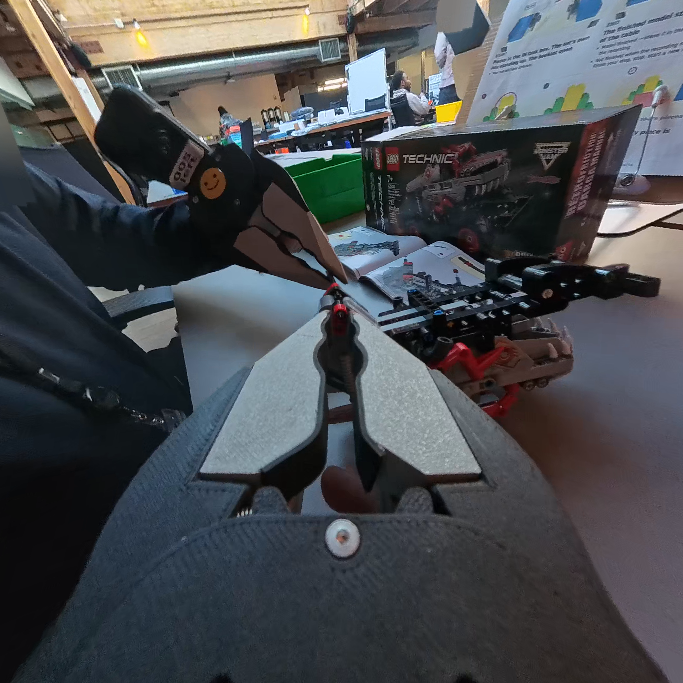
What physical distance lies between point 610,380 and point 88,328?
43.4cm

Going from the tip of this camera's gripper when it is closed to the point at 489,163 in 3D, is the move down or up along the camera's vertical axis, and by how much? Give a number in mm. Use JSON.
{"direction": "up", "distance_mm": 176}

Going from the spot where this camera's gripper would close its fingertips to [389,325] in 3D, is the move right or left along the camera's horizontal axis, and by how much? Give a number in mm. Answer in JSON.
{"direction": "right", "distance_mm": 29}

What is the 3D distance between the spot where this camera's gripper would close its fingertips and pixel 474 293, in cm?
9.0

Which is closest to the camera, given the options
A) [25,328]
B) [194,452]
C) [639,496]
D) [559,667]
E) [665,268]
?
[559,667]

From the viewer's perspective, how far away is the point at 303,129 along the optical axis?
11.745 ft

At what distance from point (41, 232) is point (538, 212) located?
54.4cm

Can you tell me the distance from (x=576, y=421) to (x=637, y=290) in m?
0.09

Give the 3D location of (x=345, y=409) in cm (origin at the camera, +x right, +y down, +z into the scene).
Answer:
(0.2, 4.1, 17.1)

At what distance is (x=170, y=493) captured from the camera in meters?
0.06

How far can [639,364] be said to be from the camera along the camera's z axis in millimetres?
211

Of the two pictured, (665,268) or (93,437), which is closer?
(93,437)

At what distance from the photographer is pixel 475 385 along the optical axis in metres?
0.16

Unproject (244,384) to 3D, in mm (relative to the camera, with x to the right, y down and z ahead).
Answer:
(-30, 13, 89)

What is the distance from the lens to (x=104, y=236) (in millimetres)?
362

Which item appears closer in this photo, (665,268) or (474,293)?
(474,293)

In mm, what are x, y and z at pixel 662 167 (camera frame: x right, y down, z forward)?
(325, -177, 290)

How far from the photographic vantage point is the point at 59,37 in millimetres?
4250

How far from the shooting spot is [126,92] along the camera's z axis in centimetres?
16.2

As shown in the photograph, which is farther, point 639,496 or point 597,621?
point 639,496

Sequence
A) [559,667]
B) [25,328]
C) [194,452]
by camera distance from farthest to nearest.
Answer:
1. [25,328]
2. [194,452]
3. [559,667]

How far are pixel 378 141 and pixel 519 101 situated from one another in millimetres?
195

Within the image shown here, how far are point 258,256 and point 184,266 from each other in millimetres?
188

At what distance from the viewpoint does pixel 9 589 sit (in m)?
0.16

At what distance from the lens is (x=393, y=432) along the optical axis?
0.242 ft

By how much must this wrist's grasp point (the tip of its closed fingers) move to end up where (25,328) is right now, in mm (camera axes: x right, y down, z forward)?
(-231, 5, 57)

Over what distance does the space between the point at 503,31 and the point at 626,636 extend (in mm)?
634
